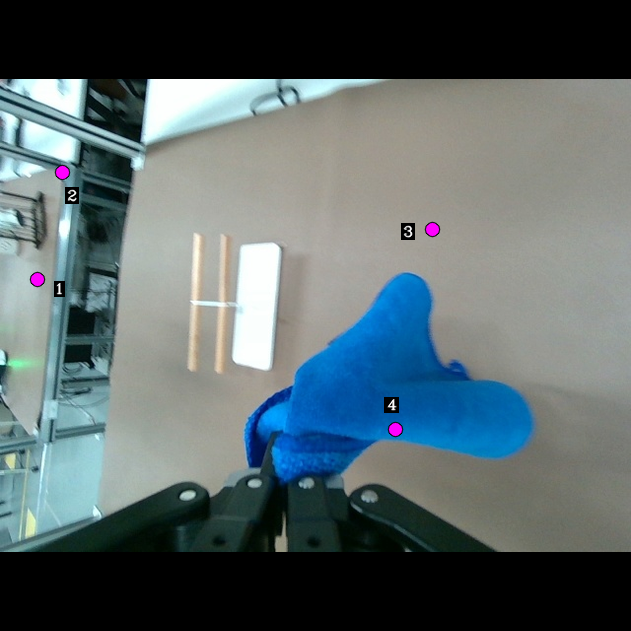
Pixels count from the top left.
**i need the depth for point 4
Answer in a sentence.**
Seen from the camera, point 4 lies at a depth of 14.3 centimetres.

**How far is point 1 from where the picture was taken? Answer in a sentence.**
From the lens, point 1 is about 175.1 centimetres away.

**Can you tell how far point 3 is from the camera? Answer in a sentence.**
Point 3 sits 53.9 centimetres from the camera.

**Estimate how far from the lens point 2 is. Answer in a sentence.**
In camera coordinates, point 2 has a depth of 158.8 centimetres.

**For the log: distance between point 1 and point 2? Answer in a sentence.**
The segment joining point 1 and point 2 has a length of 51.6 centimetres.

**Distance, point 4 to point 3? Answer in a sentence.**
The distance from point 4 to point 3 is 45.0 centimetres.

